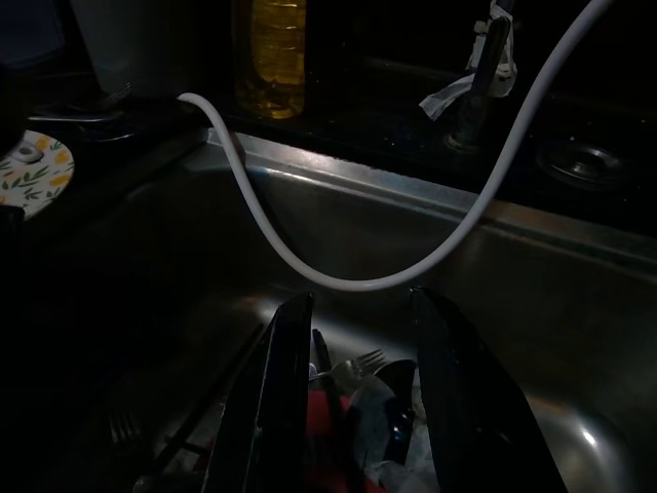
So how far away from us is the point at (342, 122) in this picture, in millimetres? -> 422
From the camera, how far is the point at (273, 171), in millimetres? -> 402
Seen from the camera, which is farther off, the point at (219, 300) or the point at (457, 148)? -> point at (219, 300)
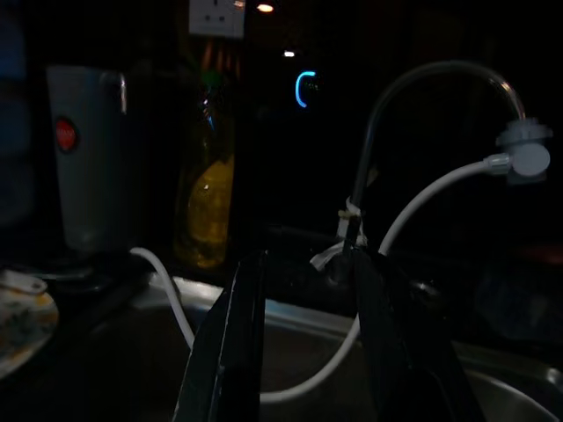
So how far away from us is the point at (48, 354) in this picture, in millimetres? -> 330
From the camera, how far is the point at (76, 161), in millimetres? -> 444
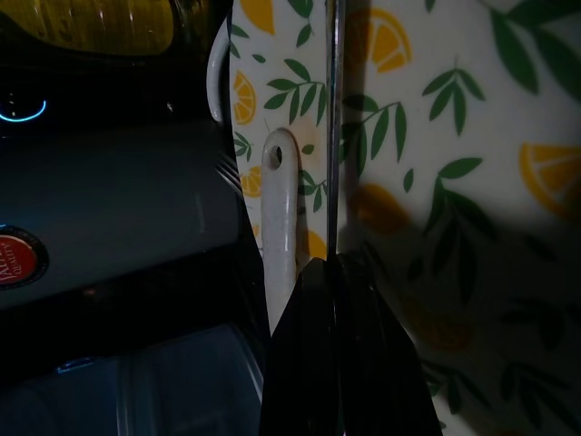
So how far away from us is the point at (23, 156) in this picture, in millimetres? -> 229
From the camera, how far is the point at (548, 217), in millimetres? -> 71
